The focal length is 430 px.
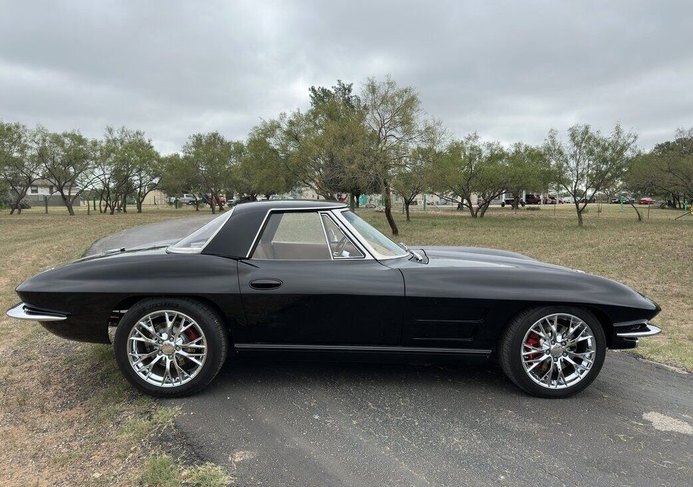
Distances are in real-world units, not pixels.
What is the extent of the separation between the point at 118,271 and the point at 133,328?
450 millimetres

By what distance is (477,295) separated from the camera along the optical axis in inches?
124

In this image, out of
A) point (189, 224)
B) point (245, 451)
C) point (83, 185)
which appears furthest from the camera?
point (83, 185)

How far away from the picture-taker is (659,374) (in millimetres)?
3805

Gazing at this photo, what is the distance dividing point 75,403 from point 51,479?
0.94 metres

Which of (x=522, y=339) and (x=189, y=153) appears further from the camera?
(x=189, y=153)

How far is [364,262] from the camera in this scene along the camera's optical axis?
331 cm

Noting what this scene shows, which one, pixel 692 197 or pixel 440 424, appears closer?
pixel 440 424

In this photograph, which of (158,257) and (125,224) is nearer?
(158,257)

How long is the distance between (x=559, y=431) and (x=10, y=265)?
11.4 meters

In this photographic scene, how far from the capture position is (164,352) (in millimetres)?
3170

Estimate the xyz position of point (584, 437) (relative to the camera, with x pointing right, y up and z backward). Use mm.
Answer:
(1520, -1237, -2742)

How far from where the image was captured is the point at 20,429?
9.26 feet

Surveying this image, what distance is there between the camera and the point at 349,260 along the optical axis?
333cm

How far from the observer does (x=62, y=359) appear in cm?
402

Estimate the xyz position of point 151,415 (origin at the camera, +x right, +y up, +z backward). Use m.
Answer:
(-1.36, -1.19, -2.97)

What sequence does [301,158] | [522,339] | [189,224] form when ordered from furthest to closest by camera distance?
1. [301,158]
2. [189,224]
3. [522,339]

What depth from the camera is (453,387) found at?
342 cm

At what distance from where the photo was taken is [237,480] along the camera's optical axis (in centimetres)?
229

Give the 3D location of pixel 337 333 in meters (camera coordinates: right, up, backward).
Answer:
(-0.07, -0.67, -3.21)

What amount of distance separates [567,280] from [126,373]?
3.38 meters

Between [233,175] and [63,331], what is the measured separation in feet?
147

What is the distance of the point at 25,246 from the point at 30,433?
44.4 ft
